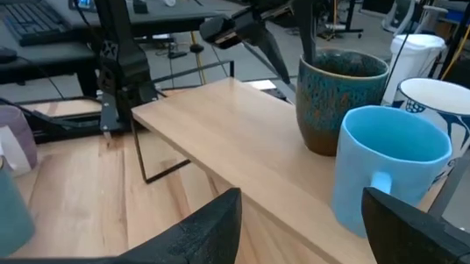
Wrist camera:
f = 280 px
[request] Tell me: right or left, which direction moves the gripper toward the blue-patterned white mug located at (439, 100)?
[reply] right
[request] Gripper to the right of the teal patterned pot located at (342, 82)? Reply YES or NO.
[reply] NO.
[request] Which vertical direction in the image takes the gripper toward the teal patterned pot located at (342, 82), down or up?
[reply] up
